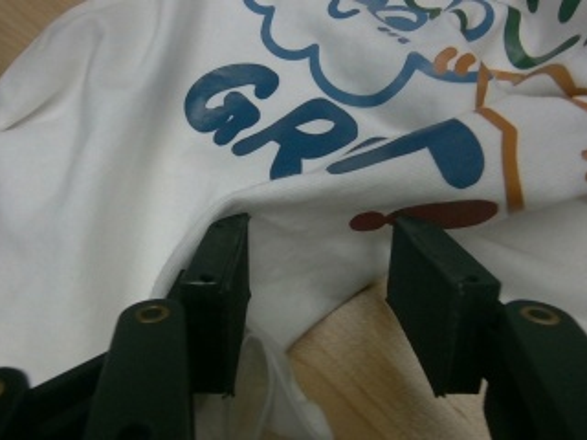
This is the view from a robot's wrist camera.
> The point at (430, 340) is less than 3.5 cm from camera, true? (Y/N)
N
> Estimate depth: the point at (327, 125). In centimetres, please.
It's 13.2 cm away.
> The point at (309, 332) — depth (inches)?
It's 4.3 in away.
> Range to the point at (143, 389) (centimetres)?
It's roughly 5.1 cm from the lens.
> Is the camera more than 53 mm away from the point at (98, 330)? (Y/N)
Y
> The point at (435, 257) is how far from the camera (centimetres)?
7.8 cm or so.
